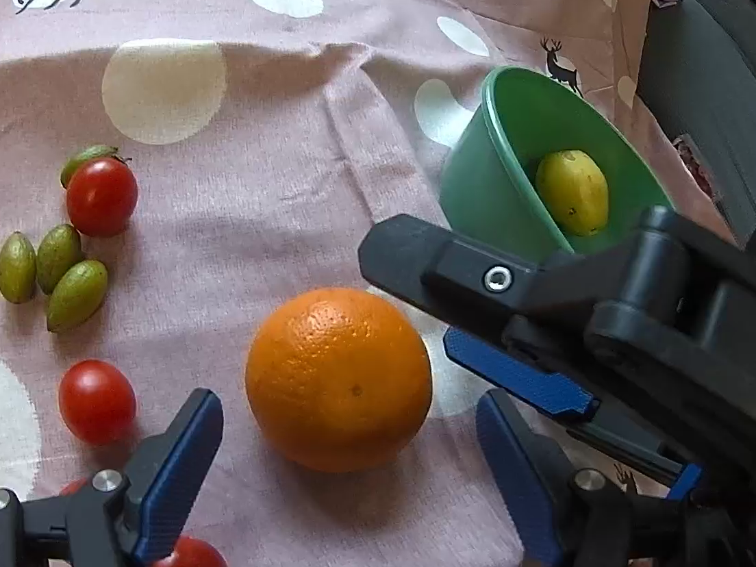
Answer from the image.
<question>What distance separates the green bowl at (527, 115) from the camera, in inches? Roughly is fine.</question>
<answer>10 in</answer>
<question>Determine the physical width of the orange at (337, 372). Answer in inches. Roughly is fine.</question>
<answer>2 in</answer>
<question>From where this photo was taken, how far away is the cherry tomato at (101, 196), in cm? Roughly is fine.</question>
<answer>14 cm</answer>
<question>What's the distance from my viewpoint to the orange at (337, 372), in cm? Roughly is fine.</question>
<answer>12 cm</answer>
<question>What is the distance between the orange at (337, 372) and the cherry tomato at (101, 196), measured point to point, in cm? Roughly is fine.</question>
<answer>11 cm</answer>
